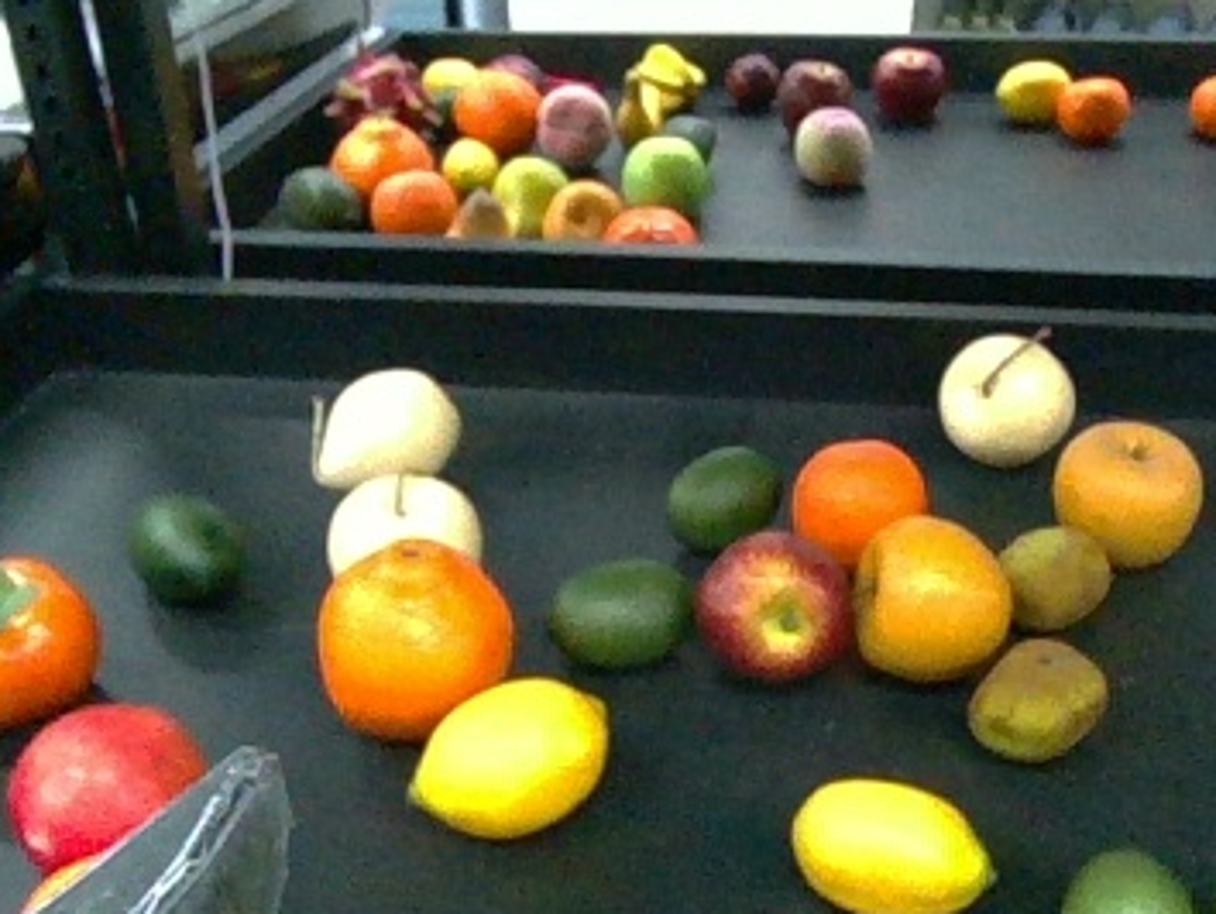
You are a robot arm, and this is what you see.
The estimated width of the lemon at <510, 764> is 7.6 cm.
